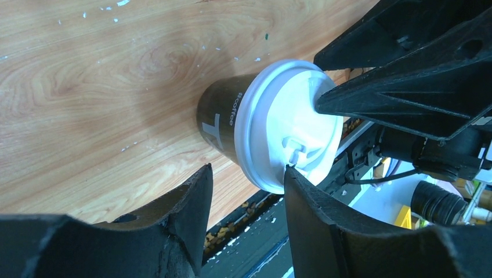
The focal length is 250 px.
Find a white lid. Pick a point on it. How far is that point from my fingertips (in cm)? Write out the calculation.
Where the fingertips would meet: at (248, 170), depth ≈ 14.9 cm
White lid: at (286, 134), depth ≈ 14.8 cm
Ahead = object depth - fingertip depth = 14.8 - 14.9 = -0.1 cm
Right of the fingertips ≈ 2.3 cm
Down from the fingertips ≈ -2.1 cm
Straight-line distance = √(ahead² + right² + down²) = √((-0.1)² + 2.3² + (-2.1)²) = 3.1 cm
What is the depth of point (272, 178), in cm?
14.8
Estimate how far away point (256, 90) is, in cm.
14.0
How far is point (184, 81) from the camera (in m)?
0.21
